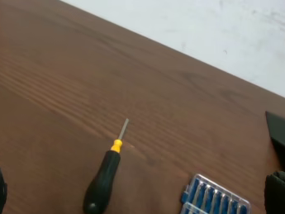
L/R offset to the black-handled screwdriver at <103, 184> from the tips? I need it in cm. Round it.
3 cm left
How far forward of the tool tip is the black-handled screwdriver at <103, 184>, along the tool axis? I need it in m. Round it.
0.12 m
